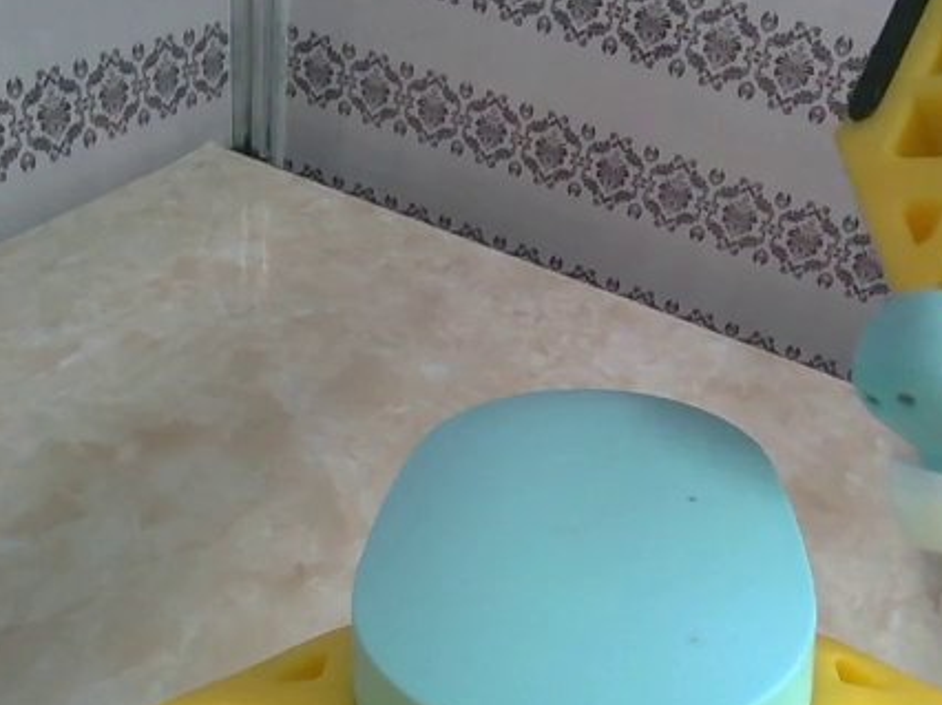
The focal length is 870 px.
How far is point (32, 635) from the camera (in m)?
0.393
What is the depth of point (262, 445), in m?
0.518
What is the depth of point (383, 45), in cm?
78.2
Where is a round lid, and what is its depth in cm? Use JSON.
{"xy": [587, 584], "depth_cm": 7.0}
